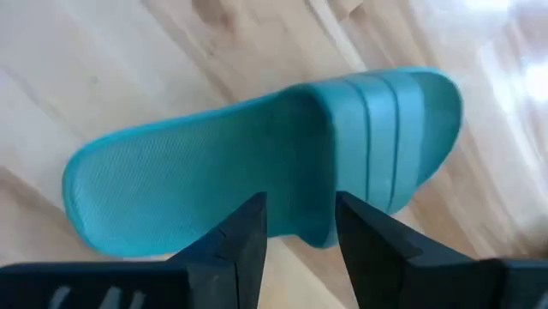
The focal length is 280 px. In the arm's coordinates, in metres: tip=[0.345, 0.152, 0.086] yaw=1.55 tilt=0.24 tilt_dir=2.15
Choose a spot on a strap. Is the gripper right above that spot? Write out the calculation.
Strap: pixel (386, 129)
Going straight down, the gripper lands at: (273, 158)
Gap right in the image: about 0.057 m
Gap up in the image: about 0.022 m
Image right, in the arm's axes = (cos(yaw), sin(yaw)) = (cos(1.55), sin(1.55)) = (0.021, 1.000)
Image up, in the arm's axes = (-sin(yaw), cos(yaw)) = (-1.000, 0.021)
Move = gap right * image right + gap up * image up = 0.057 * (0.021, 1.000) + 0.022 * (-1.000, 0.021) = (-0.021, 0.057) m
Target = tip + move = (0.345, 0.152) + (-0.021, 0.057) = (0.324, 0.209) m
Length of the move = sqrt((-0.021)^2 + 0.057^2) = 0.061 m
Lined up (within 0.02 m)? 0.061 >= 0.02, so no
